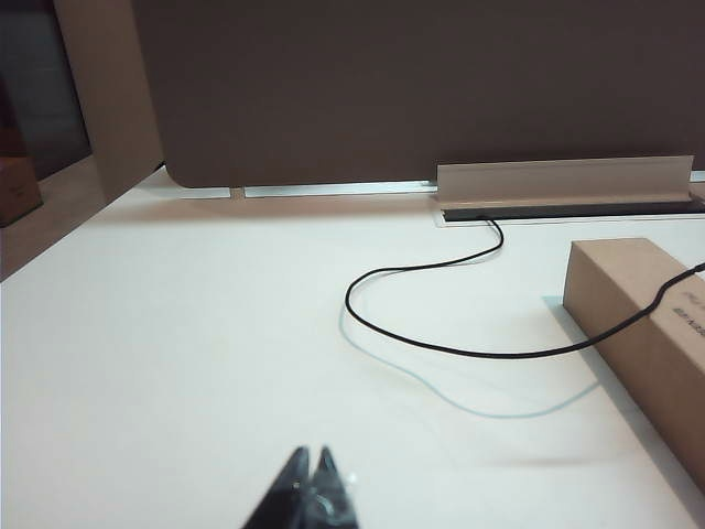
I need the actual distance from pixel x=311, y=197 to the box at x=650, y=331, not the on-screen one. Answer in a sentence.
I'd say 57.1cm.
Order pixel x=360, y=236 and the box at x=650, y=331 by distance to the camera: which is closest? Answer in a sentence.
The box at x=650, y=331 is closer.
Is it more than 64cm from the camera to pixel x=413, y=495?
No.
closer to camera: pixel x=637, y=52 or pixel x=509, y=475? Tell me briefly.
Going with pixel x=509, y=475.
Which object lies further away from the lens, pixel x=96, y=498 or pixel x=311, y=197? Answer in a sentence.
It's pixel x=311, y=197.
